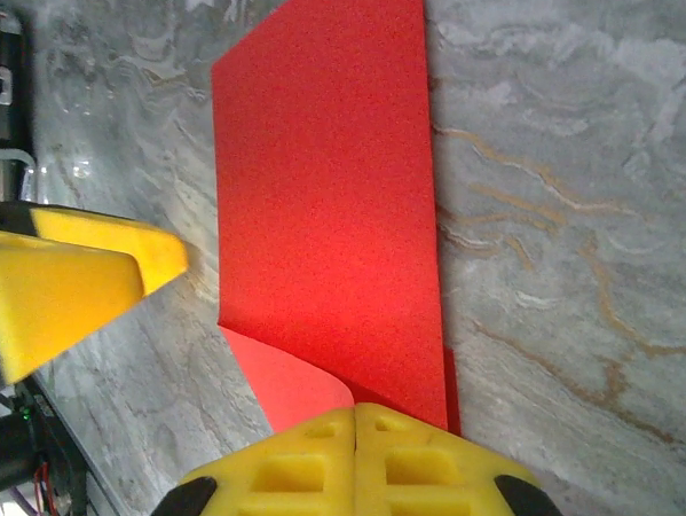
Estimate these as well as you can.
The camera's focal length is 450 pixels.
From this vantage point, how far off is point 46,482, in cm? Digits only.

40.1

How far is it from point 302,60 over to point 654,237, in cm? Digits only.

10.6

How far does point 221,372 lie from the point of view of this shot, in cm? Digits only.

18.9

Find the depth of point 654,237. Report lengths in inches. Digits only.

3.1

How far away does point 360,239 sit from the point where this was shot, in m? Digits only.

0.125

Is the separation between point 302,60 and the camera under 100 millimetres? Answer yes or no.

no

